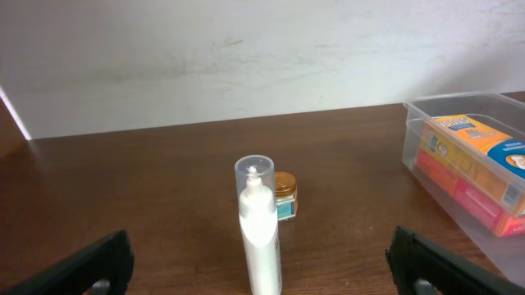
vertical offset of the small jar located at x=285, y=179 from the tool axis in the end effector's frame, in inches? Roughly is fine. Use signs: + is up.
-4
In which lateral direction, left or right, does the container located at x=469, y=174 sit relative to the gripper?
right
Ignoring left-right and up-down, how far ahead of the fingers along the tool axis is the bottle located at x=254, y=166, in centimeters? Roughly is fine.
10
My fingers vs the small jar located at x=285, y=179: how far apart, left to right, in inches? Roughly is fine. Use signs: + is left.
-1
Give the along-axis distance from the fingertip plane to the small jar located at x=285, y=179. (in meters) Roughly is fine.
0.20
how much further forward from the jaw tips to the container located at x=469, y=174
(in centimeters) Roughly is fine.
17
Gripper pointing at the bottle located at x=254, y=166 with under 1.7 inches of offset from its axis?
Yes
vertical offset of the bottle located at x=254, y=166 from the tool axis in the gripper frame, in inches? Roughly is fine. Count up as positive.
-1
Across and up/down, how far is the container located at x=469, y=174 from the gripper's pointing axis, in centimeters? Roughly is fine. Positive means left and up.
(-22, -8)
